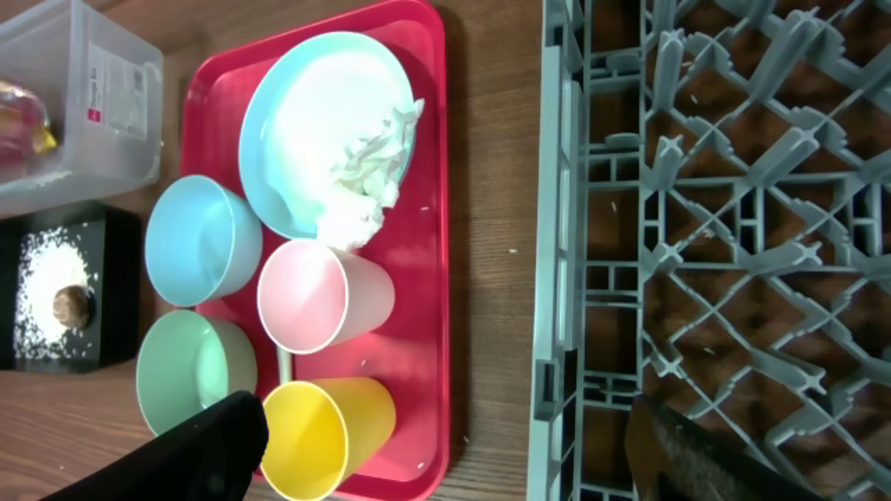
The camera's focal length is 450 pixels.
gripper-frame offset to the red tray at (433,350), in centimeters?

Left: 0.7 cm, down: 14.5 cm, forward: 21.4 cm

